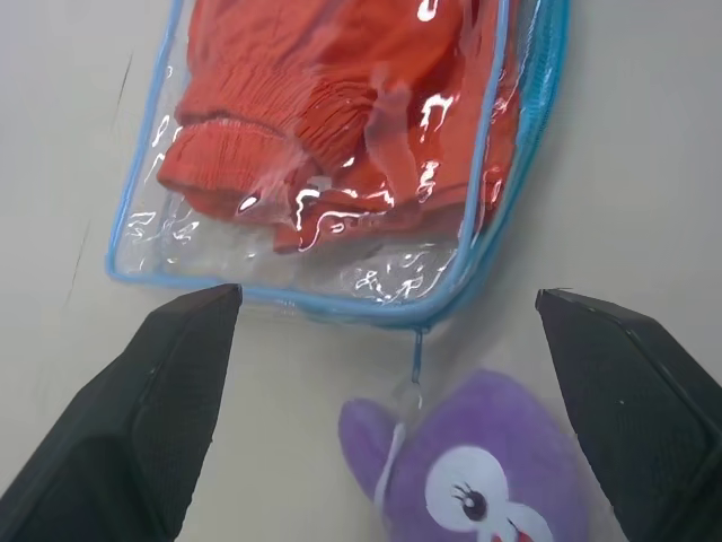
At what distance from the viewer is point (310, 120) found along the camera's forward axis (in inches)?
7.45

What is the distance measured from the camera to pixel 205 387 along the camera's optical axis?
7.8 centimetres

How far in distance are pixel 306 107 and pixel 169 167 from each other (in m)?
0.082

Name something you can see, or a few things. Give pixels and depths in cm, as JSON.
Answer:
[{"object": "small purple plush bunny", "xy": [484, 474], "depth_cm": 14.5}]

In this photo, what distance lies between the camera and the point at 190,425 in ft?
0.233

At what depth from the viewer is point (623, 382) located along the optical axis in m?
0.072

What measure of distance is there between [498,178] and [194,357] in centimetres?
13.3

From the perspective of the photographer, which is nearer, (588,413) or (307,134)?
(588,413)

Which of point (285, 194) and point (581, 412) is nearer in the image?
point (581, 412)

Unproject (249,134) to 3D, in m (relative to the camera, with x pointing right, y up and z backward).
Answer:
(-0.051, 0.063, -0.204)

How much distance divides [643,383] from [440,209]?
0.114m

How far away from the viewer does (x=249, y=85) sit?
0.668 ft

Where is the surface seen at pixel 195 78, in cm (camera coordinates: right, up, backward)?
(-8.5, 9.9, -22.5)

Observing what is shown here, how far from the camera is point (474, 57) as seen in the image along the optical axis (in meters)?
0.177

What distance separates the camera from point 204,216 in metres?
0.243

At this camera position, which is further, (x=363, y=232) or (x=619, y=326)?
(x=363, y=232)

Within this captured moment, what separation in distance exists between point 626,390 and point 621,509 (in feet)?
0.067

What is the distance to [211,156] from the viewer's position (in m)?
0.211
